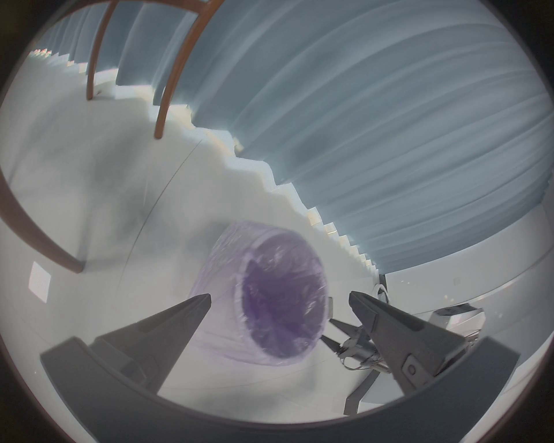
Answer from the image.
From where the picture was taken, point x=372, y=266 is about 150cm away.
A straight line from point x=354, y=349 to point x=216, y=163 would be 69cm long.
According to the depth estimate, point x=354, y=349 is 23cm from the camera.
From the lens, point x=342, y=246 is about 106cm away.
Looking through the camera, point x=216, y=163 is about 52cm away.
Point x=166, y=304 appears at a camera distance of 27cm.
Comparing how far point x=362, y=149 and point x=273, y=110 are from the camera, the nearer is point x=273, y=110.
